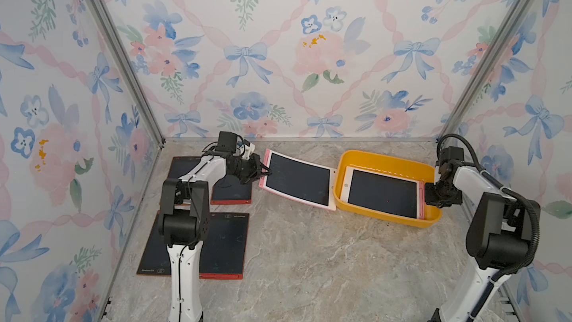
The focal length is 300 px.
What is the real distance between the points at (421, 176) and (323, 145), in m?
0.39
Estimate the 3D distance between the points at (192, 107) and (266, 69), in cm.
33.1
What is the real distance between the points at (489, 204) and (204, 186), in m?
0.55
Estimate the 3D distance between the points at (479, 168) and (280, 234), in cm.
58.5
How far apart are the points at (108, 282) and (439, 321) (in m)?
0.93
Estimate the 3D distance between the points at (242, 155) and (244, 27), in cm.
39.4
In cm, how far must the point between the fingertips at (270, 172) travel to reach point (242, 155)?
13.1
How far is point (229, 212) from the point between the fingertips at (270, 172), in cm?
19.4
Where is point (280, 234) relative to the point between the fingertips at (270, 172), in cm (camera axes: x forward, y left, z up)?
-7.1, -3.6, -20.2
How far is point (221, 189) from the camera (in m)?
1.08
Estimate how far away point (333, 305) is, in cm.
83.1
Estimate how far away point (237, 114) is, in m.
1.18
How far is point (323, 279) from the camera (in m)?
0.87
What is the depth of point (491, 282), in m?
0.56
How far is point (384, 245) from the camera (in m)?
0.94
